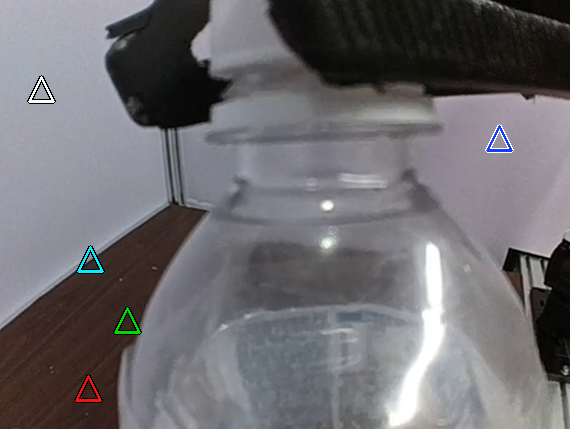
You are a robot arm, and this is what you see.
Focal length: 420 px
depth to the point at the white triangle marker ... 56.6 cm
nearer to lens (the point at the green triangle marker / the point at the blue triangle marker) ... the point at the green triangle marker
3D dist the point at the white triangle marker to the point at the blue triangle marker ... 73.4 cm
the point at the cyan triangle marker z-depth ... 68.8 cm
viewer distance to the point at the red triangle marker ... 42.8 cm
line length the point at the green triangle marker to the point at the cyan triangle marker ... 20.3 cm
